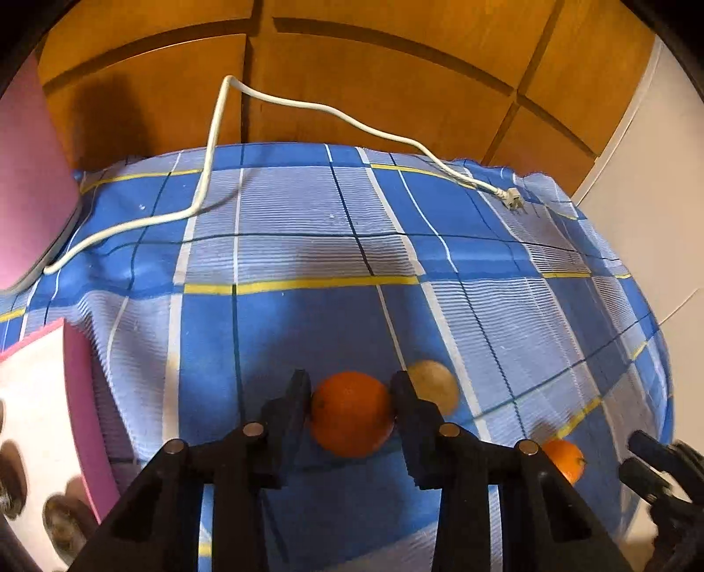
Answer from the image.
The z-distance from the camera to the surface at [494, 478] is 2.4 inches.
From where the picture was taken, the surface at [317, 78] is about 9.1 inches away.
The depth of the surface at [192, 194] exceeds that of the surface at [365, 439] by 3.7 inches.
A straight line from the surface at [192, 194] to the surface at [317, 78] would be 7.8 inches long.
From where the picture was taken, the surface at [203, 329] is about 5.4 inches away.
